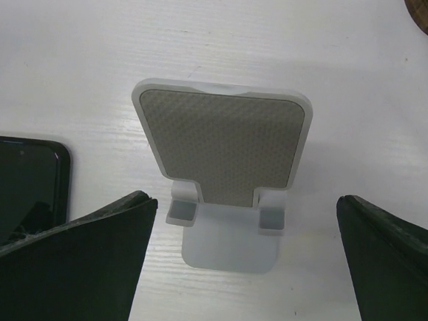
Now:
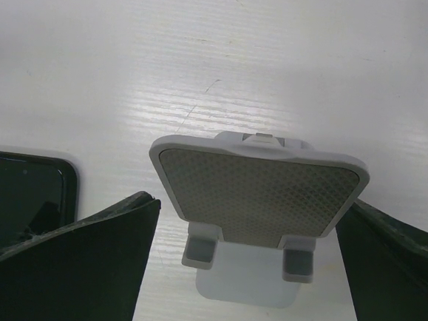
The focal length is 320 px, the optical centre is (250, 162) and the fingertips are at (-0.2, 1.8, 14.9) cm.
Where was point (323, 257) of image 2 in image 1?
[300, 224]
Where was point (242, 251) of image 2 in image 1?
[221, 211]
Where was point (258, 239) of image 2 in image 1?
[233, 195]
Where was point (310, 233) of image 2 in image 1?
[277, 183]
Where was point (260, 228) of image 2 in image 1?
[233, 179]
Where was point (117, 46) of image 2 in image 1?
[107, 38]
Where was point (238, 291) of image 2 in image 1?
[221, 256]
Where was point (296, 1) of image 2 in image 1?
out of view
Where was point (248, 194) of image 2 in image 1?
[217, 136]
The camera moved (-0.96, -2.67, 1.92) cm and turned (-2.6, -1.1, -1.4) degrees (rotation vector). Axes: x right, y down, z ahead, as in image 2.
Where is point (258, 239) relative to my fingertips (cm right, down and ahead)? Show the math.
In image 1: (233, 195)
Lens distortion: small
With the camera's turn undone = (233, 195) rotated by (2.6, 1.1, 1.4) degrees = (239, 180)
Shift in y = 180 - 239 = -59 px
Pixels from centre = 180 - 162 = 18 px
Depth = (focal length · move down - pixels from centre · move ahead) / shift = (320 · (-2.67) - 18 · 1.92) / (-59) = (-854.4 - 34.56) / (-59) = -888.96 / (-59) = 15.1 cm
Right of the camera = (x - centre x) · depth / focal length = (258 - 250) · 15.1 / 320 = 0.4 cm
Down from the camera = (y - centre y) · depth / focal length = (239 - 162) · 15.1 / 320 = 3.6 cm
Offset = (right, down, depth) - fingertips = (0.4, 3.6, 15.1) - (-0.2, 1.8, 14.9) = (0.6, 1.8, 0.2) cm
Between the fingers? maybe
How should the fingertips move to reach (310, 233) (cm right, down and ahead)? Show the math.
In image 1: (277, 183)
Lens distortion: small
With the camera's turn undone = (277, 183) rotated by (2.6, 1.1, 1.4) degrees = (283, 169)
Shift in y = 169 - 233 = -64 px
Pixels from centre = 169 - 162 = 7 px
Depth = (focal length · move down - pixels from centre · move ahead) / shift = (320 · (-2.67) - 7 · 1.92) / (-64) = (-854.4 - 13.44) / (-64) = -867.84 / (-64) = 13.6 cm
Right of the camera = (x - centre x) · depth / focal length = (310 - 250) · 13.6 / 320 = 2.5 cm
Down from the camera = (y - centre y) · depth / focal length = (233 - 162) · 13.6 / 320 = 3.0 cm
Offset = (right, down, depth) - fingertips = (2.5, 3.0, 13.6) - (-0.2, 1.8, 14.9) = (2.7, 1.2, -1.3) cm
Between the fingers? maybe
